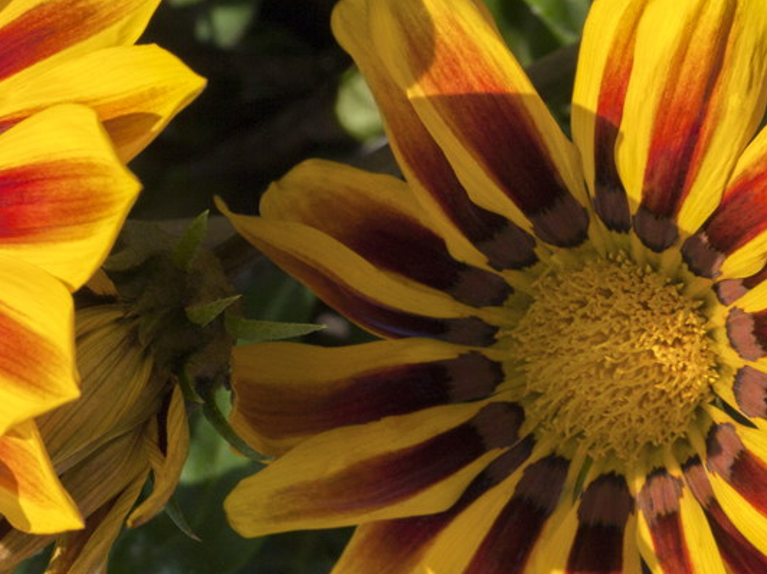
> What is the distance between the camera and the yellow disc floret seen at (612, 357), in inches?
6.1 inches.
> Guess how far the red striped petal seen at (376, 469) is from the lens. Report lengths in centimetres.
15.1 centimetres.
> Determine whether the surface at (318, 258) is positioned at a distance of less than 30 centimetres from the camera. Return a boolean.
True
